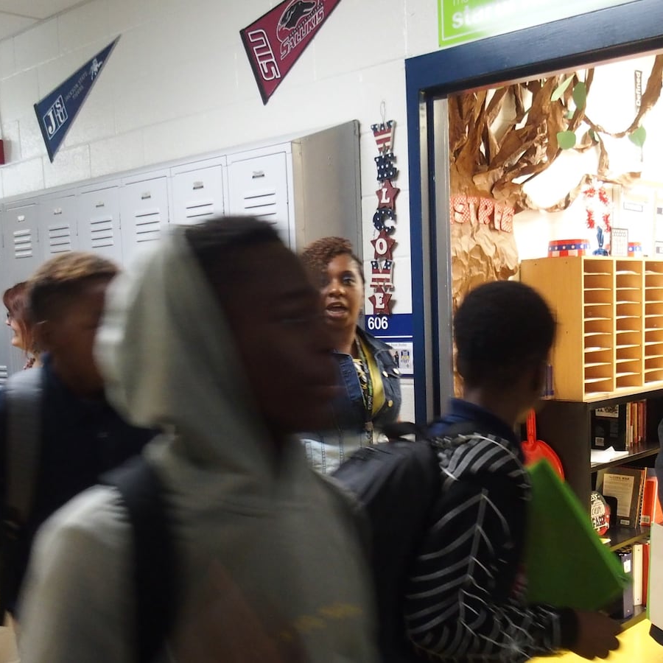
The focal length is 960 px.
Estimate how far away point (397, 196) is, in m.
2.64
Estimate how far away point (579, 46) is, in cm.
224.8
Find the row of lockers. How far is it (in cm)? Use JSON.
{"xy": [104, 229], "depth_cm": 337.8}
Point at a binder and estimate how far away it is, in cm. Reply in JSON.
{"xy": [566, 550], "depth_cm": 139.5}
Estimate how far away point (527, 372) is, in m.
1.47
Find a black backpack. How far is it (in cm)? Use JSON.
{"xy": [397, 516], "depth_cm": 132.8}
